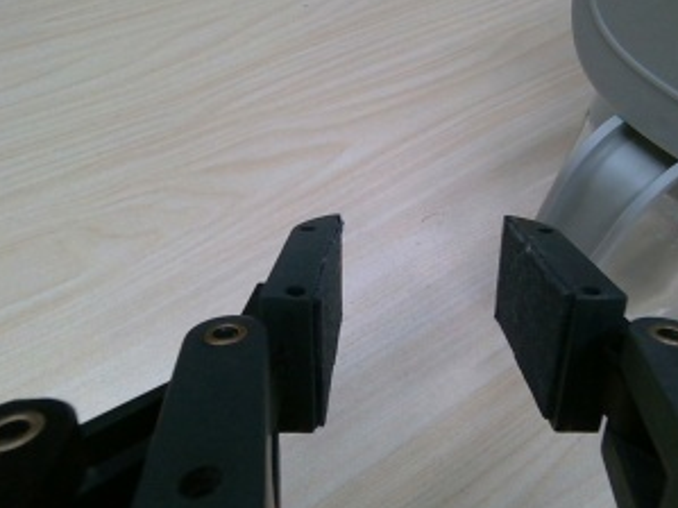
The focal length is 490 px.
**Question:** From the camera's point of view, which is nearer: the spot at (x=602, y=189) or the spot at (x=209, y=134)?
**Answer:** the spot at (x=602, y=189)

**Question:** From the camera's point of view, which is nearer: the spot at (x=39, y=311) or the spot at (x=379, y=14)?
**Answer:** the spot at (x=39, y=311)

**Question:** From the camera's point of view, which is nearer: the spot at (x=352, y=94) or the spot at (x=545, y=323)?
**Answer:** the spot at (x=545, y=323)

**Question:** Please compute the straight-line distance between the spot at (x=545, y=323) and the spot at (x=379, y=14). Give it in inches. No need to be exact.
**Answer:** 11 inches

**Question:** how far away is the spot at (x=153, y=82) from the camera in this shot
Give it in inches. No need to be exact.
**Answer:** 11 inches

